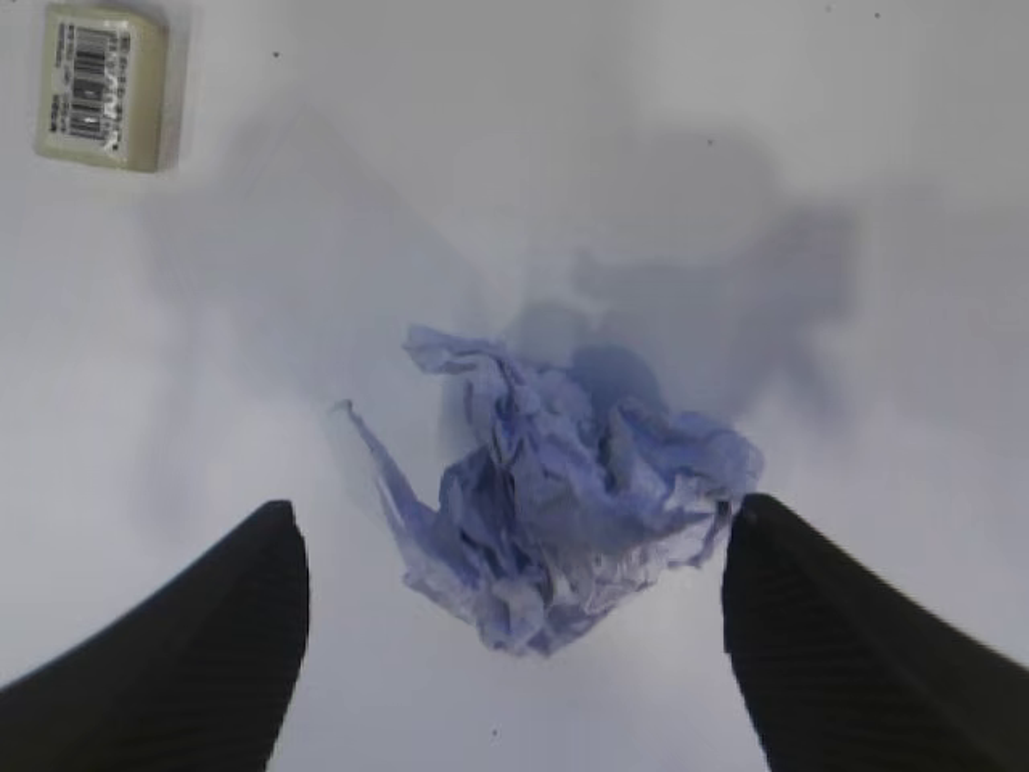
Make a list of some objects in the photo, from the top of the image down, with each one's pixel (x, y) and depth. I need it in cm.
1. beige eraser: [102, 90], 16.7 cm
2. crumpled purple tissue paper: [563, 512], 12.7 cm

